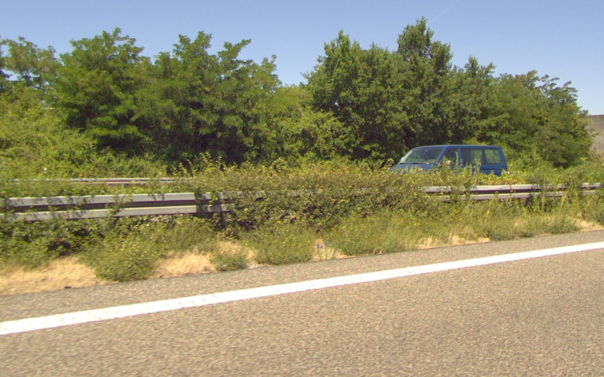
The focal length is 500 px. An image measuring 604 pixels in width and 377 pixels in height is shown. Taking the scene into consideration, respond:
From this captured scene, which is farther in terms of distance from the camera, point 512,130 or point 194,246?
point 512,130

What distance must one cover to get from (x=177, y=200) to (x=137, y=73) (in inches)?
1046

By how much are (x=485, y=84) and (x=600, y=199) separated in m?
40.6

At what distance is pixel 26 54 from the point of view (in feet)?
137

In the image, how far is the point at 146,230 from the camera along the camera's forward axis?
707 cm

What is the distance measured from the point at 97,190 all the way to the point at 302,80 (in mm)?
36198

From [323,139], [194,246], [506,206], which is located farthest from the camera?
[323,139]

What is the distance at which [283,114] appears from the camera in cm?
3826

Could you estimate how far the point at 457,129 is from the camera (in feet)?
146

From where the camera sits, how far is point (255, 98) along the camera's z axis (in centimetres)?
3373

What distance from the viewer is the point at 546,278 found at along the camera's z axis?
6377 millimetres

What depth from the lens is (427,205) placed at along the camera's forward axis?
10.2 meters

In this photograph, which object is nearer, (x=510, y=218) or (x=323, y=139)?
(x=510, y=218)

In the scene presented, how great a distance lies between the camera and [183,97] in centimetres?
3142

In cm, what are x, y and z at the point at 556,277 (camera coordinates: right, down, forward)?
(302, 101, 640)

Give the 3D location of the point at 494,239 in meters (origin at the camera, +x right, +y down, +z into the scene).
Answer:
(3.25, 0.81, 8.95)

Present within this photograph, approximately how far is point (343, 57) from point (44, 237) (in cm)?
3785

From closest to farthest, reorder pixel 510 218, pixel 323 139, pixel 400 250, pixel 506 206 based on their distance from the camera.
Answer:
pixel 400 250, pixel 510 218, pixel 506 206, pixel 323 139

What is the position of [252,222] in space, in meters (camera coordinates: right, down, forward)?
(-0.81, 0.52, 8.16)

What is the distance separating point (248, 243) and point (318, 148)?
31541 millimetres

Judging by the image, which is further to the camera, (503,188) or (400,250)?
(503,188)

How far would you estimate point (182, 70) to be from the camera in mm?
30031

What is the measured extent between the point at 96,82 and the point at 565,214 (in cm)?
2811
